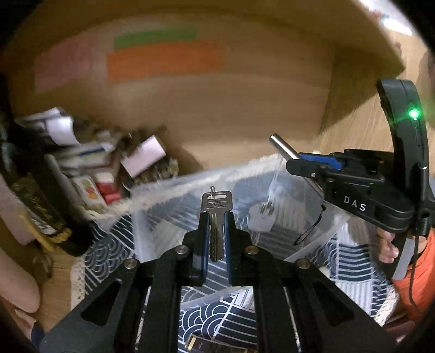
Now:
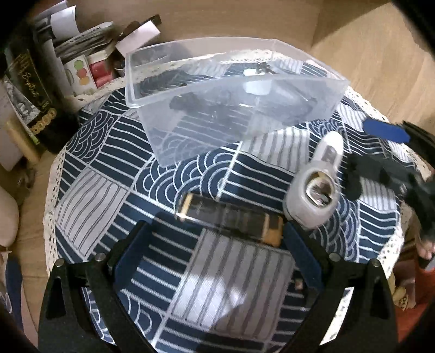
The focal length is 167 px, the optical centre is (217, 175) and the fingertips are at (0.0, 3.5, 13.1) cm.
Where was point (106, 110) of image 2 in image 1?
[118, 239]
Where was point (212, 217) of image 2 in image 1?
[209, 350]
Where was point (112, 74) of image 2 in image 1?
[120, 191]
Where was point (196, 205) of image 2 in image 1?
[198, 343]
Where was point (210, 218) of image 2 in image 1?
[208, 350]
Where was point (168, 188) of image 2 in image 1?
[178, 328]
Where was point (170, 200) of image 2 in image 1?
[180, 336]
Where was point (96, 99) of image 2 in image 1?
[106, 218]
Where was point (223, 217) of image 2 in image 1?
[216, 349]
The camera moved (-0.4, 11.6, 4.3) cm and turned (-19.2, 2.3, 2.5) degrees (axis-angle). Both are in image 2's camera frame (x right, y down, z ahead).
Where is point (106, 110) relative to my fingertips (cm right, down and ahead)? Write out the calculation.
Same point in image 1: (118, 239)
Lens distortion: too large to triangulate
Depth by eye ~ 17.8 cm
Right of the camera ~ -15.0 cm
Down from the camera ~ -8.8 cm
From the fingertips = (right, down, depth) - fingertips = (-15.0, -8.8, 17.8) - (0.0, 3.5, 13.1) = (-15.0, -12.3, 4.7) cm
Would closing now pinch that exact spot? no
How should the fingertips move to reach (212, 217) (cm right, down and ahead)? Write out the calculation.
Same point in image 1: (209, 350)
Lens distortion: too large to triangulate
Depth by eye ~ 11.5 cm
Right of the camera = (x - centre x) * depth / focal length = (212 - 217) * 11.5 / 167 = -0.3 cm
Down from the camera = (y - centre y) * depth / focal length = (217 - 175) * 11.5 / 167 = 2.9 cm
From the fingertips = (right, down, depth) - fingertips = (-0.3, 2.9, 11.5) - (0.0, 3.5, 13.1) = (-0.3, -0.6, -1.6) cm
Would closing now pinch that exact spot? yes
